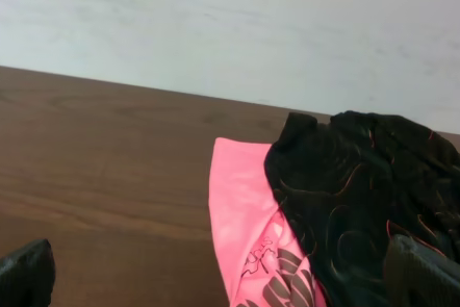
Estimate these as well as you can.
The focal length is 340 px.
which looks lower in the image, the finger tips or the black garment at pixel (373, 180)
The finger tips are lower in the image.
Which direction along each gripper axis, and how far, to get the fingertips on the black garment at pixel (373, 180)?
It's 7.3 in right, 5.5 in down and 11.0 in forward.
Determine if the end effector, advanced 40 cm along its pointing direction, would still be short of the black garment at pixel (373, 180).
No.
